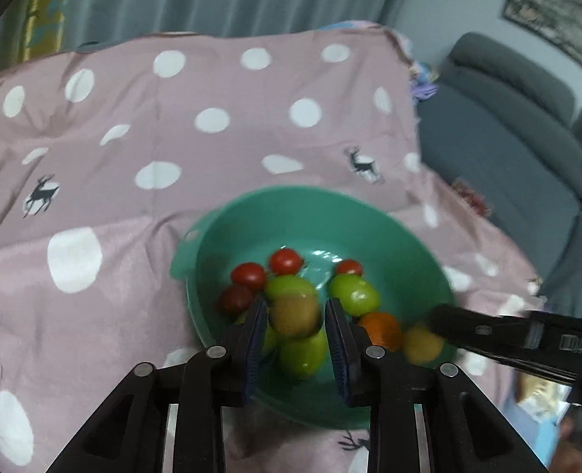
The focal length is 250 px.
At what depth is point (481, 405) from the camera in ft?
0.14

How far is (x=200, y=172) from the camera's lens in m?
0.34

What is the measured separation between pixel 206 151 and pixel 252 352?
0.37m

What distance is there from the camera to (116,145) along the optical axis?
0.33 metres

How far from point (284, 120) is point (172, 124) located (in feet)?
0.76

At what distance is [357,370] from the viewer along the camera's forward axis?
70 mm

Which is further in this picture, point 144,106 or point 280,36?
point 280,36

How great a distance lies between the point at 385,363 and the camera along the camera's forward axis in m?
0.07

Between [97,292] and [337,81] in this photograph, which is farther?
[337,81]

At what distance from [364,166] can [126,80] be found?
54.2cm

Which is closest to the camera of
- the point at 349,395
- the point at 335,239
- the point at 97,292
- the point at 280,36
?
the point at 349,395

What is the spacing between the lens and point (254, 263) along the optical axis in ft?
0.72

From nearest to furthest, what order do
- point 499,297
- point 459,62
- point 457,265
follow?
point 499,297, point 457,265, point 459,62

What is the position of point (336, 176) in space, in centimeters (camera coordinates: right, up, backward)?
(8.4, 11.0, -44.2)

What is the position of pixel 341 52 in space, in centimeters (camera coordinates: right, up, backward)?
(12.1, 45.4, -48.0)

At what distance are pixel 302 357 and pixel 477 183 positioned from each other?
0.60 metres

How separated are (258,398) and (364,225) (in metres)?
0.19

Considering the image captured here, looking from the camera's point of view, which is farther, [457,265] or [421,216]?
[421,216]

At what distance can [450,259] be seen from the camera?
37.7 cm

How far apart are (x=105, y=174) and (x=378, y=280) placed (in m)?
0.39

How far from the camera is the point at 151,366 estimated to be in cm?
6.6

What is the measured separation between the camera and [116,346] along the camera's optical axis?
0.15 meters

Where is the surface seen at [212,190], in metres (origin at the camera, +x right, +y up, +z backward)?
(-0.106, 0.062, -0.318)
